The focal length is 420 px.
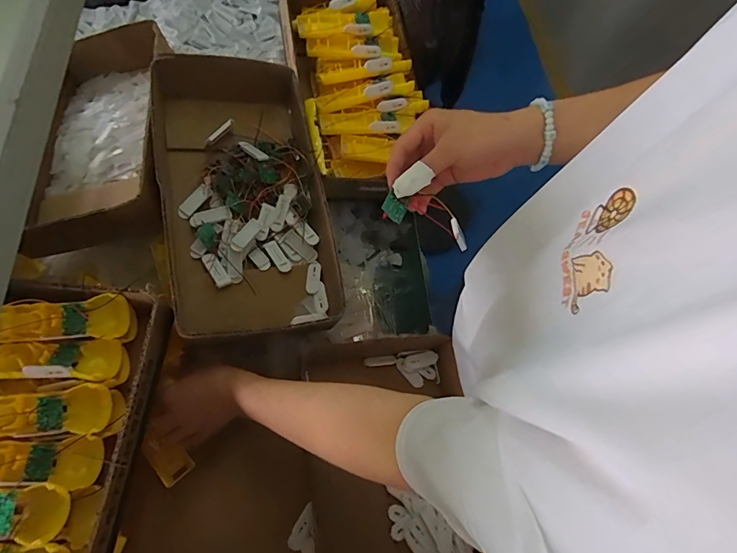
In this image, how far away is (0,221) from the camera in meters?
0.229

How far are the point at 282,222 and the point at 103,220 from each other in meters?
0.239

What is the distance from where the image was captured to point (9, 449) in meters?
0.407

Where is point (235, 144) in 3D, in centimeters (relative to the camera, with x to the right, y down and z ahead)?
(-21.5, -21.2, 65.3)

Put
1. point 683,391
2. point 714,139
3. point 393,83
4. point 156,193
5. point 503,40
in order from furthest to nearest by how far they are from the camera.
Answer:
1. point 503,40
2. point 393,83
3. point 156,193
4. point 714,139
5. point 683,391

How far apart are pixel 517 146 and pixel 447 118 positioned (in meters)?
0.068

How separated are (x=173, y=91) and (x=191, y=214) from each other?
196 millimetres

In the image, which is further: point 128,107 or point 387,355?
point 128,107

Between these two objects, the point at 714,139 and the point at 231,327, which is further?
the point at 231,327

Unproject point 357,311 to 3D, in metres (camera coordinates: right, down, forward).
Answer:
(-0.020, 0.054, 0.653)

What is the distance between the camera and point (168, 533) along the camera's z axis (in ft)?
1.747

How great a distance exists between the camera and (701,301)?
0.454ft

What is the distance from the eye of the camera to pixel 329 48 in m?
0.718

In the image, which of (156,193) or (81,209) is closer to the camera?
(156,193)

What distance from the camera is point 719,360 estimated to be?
0.121 meters

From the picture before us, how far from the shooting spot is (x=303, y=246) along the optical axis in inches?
24.38

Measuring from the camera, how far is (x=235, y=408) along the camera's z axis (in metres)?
0.500

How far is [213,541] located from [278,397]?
28.1 cm

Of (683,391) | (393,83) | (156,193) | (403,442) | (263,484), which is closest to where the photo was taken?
(683,391)

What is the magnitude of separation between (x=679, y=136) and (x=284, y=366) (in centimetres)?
55.1

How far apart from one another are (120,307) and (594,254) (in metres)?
0.480

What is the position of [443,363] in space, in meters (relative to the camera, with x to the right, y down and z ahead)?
(0.105, 0.125, 0.611)

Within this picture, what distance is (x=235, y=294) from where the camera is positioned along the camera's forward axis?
56.6 cm
